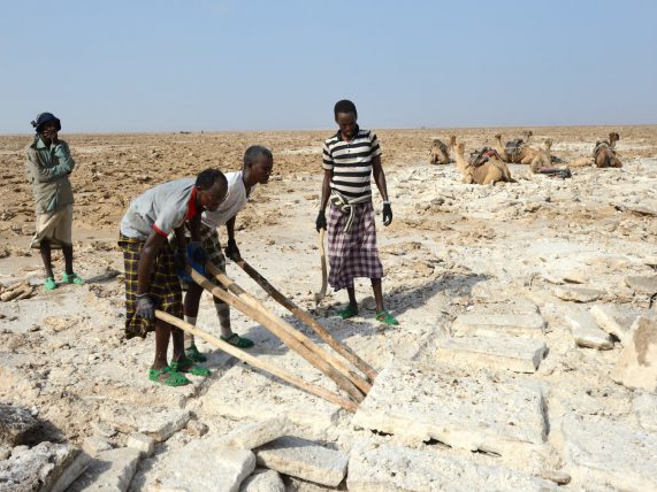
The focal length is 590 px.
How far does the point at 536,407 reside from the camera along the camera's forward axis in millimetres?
3114

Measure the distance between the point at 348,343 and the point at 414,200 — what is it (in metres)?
6.34

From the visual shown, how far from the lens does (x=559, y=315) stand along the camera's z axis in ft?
15.3

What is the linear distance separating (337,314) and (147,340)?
1.50m

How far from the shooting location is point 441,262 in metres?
6.39

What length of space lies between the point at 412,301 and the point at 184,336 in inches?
79.0

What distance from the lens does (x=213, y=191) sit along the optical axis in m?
3.19

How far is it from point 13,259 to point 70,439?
4.53 m

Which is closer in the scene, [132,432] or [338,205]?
[132,432]

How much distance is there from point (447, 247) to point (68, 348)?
4436 mm

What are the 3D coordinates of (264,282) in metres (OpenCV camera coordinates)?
(-0.41, 0.23, 3.82)

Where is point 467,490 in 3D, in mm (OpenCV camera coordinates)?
(598, 1050, 2548)

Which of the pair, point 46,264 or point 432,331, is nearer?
point 432,331

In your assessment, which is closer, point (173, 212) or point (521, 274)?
point (173, 212)

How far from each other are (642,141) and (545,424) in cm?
2349

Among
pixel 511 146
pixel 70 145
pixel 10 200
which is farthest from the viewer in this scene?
pixel 70 145

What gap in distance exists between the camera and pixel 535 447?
9.28 feet

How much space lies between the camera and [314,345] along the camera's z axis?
3.35m

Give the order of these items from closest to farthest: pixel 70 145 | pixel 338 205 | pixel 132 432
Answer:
1. pixel 132 432
2. pixel 338 205
3. pixel 70 145

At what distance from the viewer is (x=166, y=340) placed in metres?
3.60

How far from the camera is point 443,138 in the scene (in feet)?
100

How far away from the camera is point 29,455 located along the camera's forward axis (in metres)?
2.48

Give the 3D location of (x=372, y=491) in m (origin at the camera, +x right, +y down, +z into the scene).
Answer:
(0.19, 1.09, 2.64)
